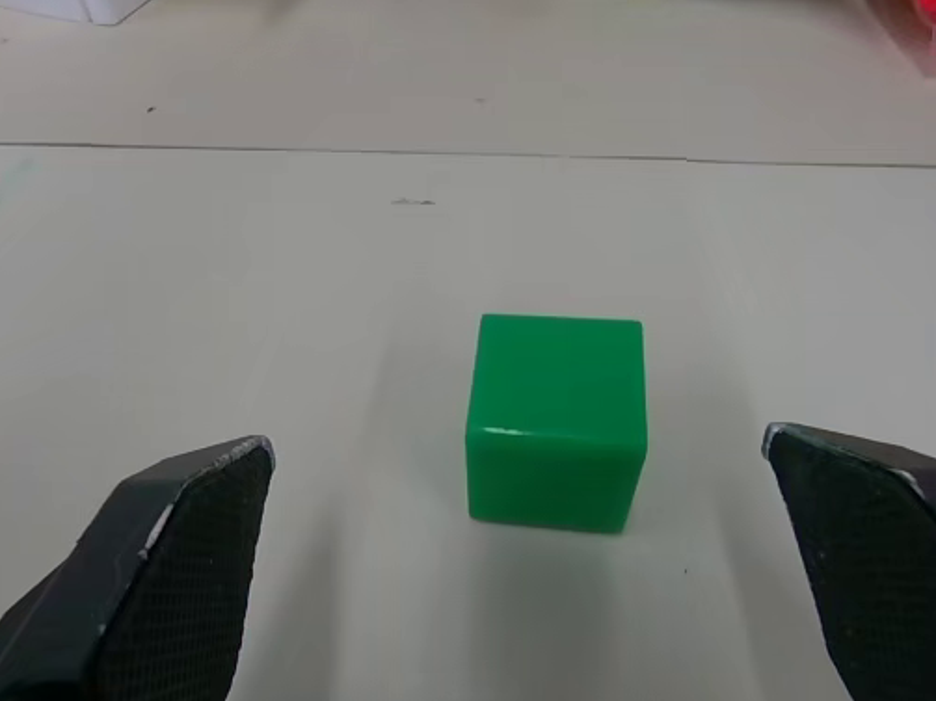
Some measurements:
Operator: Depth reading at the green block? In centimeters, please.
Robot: 11.4cm or so.
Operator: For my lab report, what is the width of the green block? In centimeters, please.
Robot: The green block: about 2.8cm.
